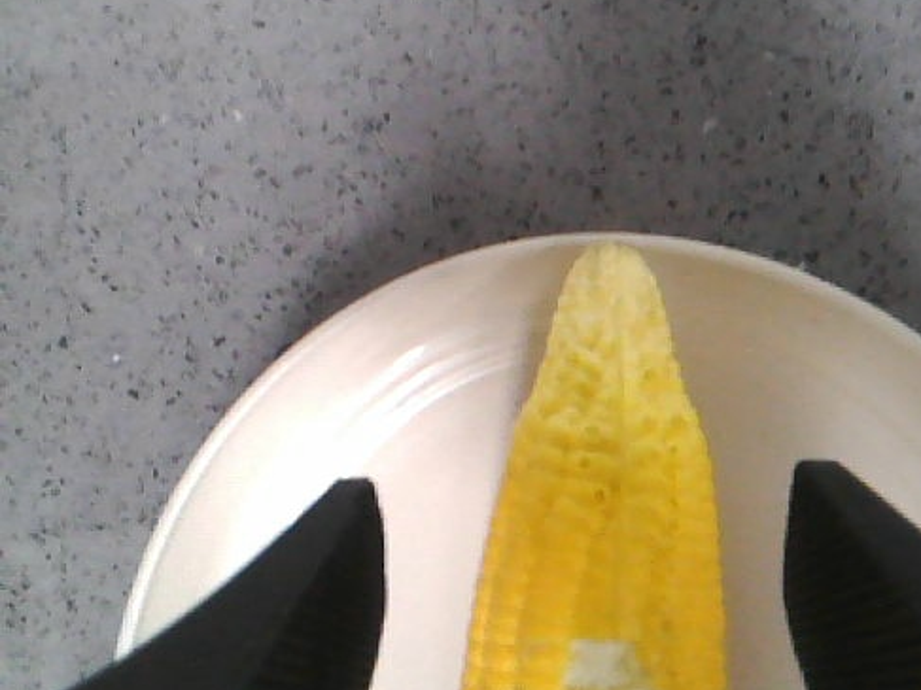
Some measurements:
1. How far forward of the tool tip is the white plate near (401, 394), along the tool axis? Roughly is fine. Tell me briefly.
Estimated 6cm.
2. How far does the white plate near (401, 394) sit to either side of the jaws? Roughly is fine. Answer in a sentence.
It comes to 4cm left.
